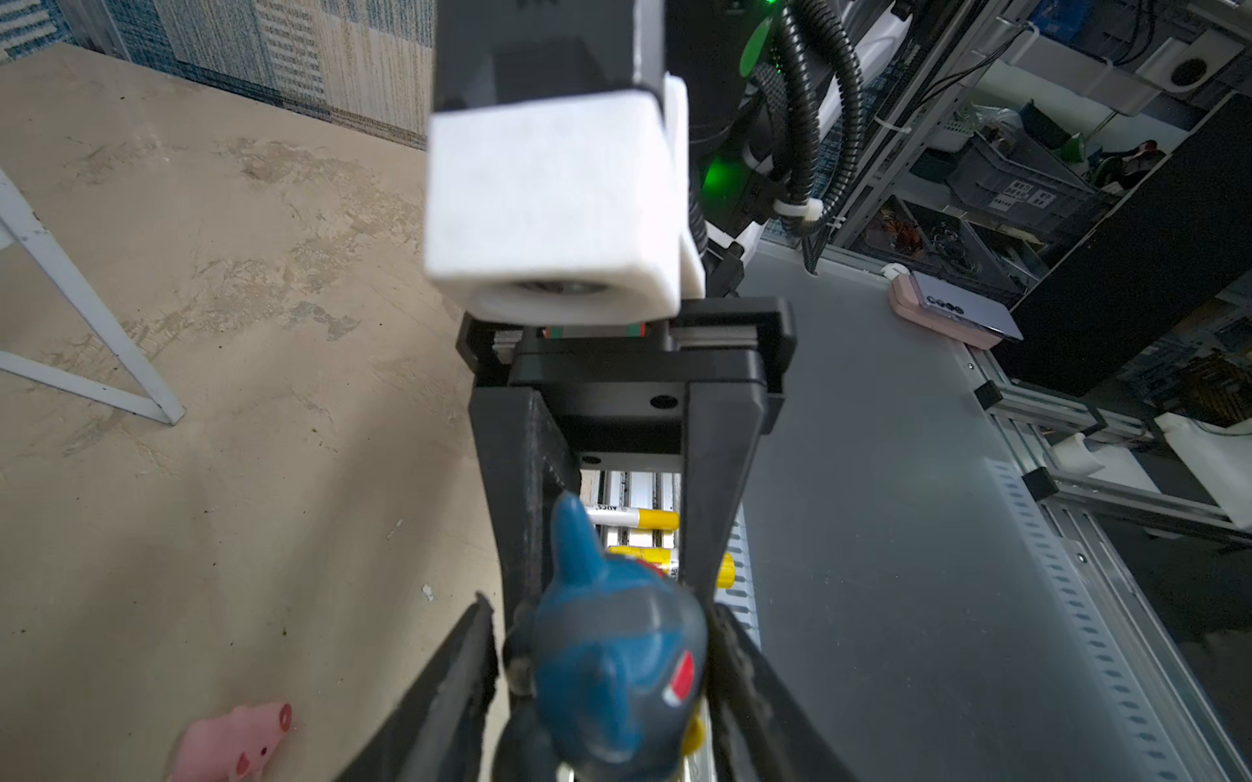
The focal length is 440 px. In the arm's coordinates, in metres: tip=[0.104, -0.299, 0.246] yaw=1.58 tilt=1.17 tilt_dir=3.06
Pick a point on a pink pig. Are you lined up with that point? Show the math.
Pink pig: pixel (228, 745)
Where the gripper would land, going straight down: (597, 631)
Error right in the picture ~ -0.139 m
Error up in the picture ~ -0.012 m
Picture right, in the arm's axes = (cos(yaw), sin(yaw)) = (cos(1.58), sin(1.58)) = (-0.009, 1.000)
Picture up, in the arm's axes = (-sin(yaw), cos(yaw)) = (-1.000, -0.009)
Move = error right * picture right + error up * picture up = -0.139 * (-0.009, 1.000) + (-0.012) * (-1.000, -0.009) = (0.013, -0.139) m
Goal = tip + move = (0.104, -0.299) + (0.013, -0.139) = (0.117, -0.438) m
Length of the move = sqrt(0.013**2 + (-0.139)**2) = 0.140 m
Lined up (within 0.02 m)? 0.140 >= 0.02, so no
